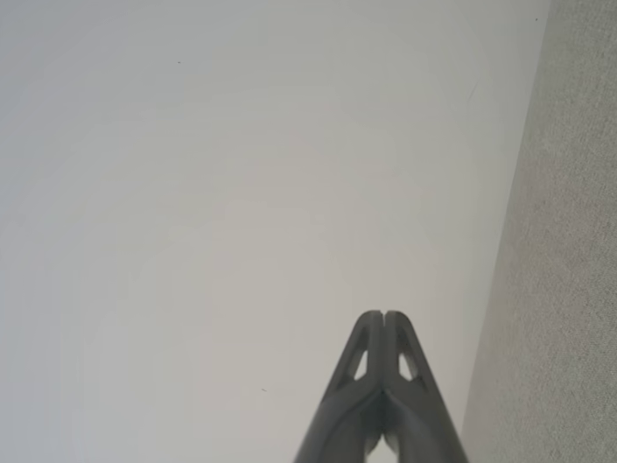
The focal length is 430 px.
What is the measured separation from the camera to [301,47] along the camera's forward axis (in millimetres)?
481

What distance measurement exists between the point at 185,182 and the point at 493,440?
44.1cm

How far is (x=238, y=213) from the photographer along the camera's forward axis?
1.820 feet

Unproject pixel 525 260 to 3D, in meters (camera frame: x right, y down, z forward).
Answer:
(0.172, 0.023, 0.321)

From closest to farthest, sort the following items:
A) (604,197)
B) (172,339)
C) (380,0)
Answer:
(604,197), (380,0), (172,339)

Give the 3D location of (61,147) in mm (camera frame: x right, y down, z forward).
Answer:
(-272, -93, 531)

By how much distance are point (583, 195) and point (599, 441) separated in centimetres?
13.5

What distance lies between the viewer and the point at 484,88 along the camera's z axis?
0.485 meters

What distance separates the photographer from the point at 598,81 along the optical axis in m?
0.219

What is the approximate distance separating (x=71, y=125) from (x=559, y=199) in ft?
1.653

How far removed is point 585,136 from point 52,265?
0.603 meters

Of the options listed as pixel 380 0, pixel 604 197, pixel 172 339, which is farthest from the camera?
pixel 172 339

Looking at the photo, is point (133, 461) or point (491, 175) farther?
point (133, 461)

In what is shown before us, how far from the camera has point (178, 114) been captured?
1.688ft

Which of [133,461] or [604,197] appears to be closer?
[604,197]

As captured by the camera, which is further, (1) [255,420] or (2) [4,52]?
(1) [255,420]

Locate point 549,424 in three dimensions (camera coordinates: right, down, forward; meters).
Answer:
(0.159, 0.129, 0.261)

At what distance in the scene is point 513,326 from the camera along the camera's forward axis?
0.340 m

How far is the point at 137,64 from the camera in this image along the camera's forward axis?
49.7cm

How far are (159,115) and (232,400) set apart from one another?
16.46 inches

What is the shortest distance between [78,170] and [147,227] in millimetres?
96

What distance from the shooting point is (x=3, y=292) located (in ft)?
1.981

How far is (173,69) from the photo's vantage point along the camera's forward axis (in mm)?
498
